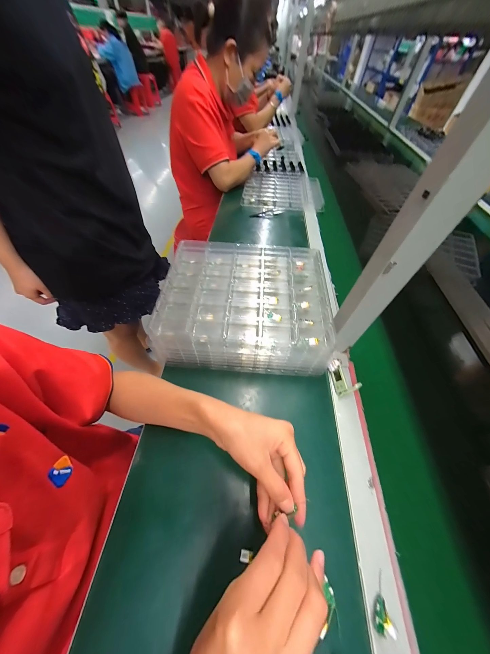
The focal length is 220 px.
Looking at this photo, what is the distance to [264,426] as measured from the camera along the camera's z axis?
0.234 meters

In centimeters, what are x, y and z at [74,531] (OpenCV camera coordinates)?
(-18.4, 22.1, 23.6)

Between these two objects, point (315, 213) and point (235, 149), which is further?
point (235, 149)

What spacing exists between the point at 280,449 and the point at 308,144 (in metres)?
1.496

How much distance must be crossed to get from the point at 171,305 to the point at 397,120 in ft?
6.501

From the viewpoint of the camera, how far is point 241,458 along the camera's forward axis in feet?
0.731

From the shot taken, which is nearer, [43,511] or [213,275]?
[43,511]

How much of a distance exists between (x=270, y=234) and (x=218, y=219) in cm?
31.0

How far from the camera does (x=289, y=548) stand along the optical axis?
0.583ft

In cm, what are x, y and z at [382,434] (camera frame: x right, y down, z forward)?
(27.6, 21.6, 44.0)

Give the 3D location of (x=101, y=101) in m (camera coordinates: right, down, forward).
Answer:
(-0.295, -0.465, 0.453)

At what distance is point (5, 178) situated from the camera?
0.394 metres

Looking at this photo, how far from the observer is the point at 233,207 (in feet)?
2.895

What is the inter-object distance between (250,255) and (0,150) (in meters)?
0.468

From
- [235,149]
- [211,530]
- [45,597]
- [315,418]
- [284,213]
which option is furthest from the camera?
[235,149]

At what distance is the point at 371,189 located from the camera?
3.460 feet

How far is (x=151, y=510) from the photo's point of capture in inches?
11.63

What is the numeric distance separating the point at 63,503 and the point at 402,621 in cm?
38.0

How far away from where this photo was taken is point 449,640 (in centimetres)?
28.2

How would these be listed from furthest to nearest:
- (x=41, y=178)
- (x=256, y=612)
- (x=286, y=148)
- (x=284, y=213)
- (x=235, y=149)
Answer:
1. (x=286, y=148)
2. (x=235, y=149)
3. (x=284, y=213)
4. (x=41, y=178)
5. (x=256, y=612)

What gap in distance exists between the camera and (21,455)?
0.195 metres

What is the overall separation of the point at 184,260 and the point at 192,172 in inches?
22.87

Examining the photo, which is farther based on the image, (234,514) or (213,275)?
(213,275)
